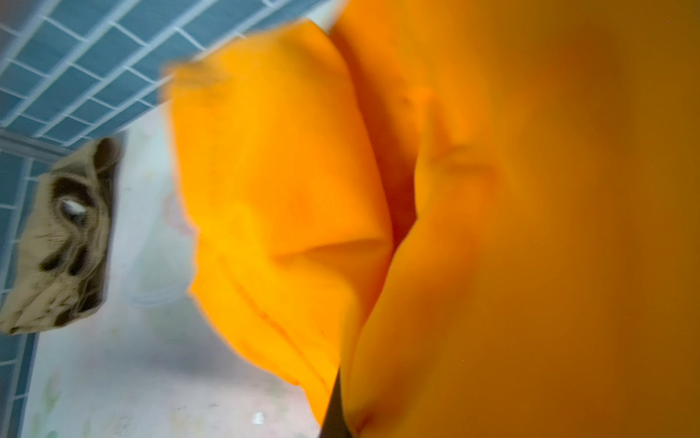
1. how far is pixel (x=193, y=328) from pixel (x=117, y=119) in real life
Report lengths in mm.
~437 mm
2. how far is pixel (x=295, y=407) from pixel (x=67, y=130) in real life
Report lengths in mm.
~666 mm
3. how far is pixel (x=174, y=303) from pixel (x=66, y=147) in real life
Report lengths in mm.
~520 mm
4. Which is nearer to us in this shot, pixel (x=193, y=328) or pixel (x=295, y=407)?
pixel (x=295, y=407)
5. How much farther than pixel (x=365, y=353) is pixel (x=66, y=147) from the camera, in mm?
~451 mm
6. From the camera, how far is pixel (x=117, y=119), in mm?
~467 mm
